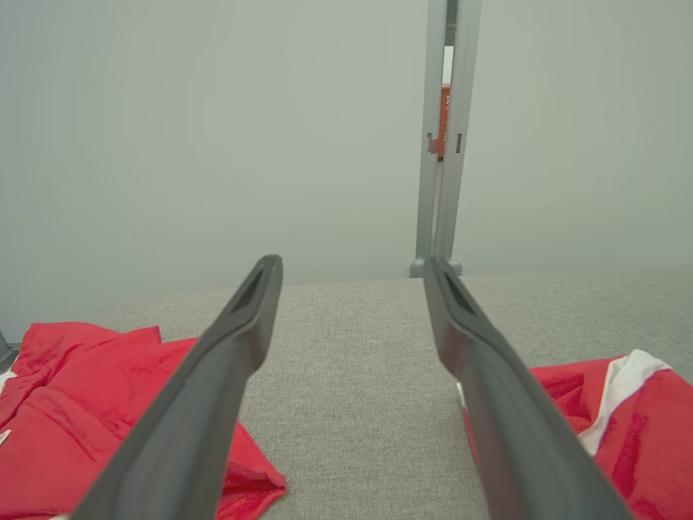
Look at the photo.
Measure how much further back point (647, 107) is relative to point (11, 27). [cm]
9.6 cm
depth of point (271, 92)
[cm]
58.8 cm
Is the gap between the camera and point (255, 166) smaller than 40 cm?
no
Which is farther from the spot the photo was taken from, point (447, 472) or point (481, 218)?
point (481, 218)
In this picture, how far from the camera is point (73, 286) (cm)?
73.4 cm
Say how far point (73, 286) is from point (647, 107). [cm]
118.3 cm
Can you measure point (447, 472) to point (255, 166) (cm)?
56.9 cm
